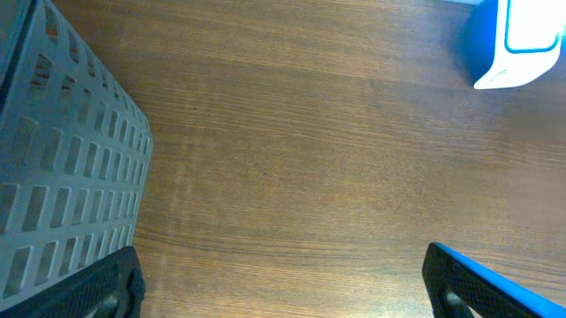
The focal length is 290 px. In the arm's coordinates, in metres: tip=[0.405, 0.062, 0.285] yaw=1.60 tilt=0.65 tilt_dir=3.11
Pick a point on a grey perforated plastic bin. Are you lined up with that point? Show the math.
Grey perforated plastic bin: pixel (77, 141)
Going straight down, the gripper lands at: (274, 226)
Gap right in the picture ≈ -0.148 m
Gap up in the picture ≈ 0.067 m
Picture right, in the arm's axes = (cos(yaw), sin(yaw)) = (cos(1.60), sin(1.60)) = (-0.029, 1.000)
Picture up, in the arm's axes = (-sin(yaw), cos(yaw)) = (-1.000, -0.029)
Move = gap right × picture right + gap up × picture up = -0.148 × (-0.029, 1.000) + 0.067 × (-1.000, -0.029) = (-0.063, -0.150) m
Goal = tip + move = (0.405, 0.062) + (-0.063, -0.150) = (0.342, -0.088) m
Distance to move = √((-0.063)² + (-0.150)²) = 0.163 m
Lined up (within 0.02 m)? 0.163 ≥ 0.02, so no
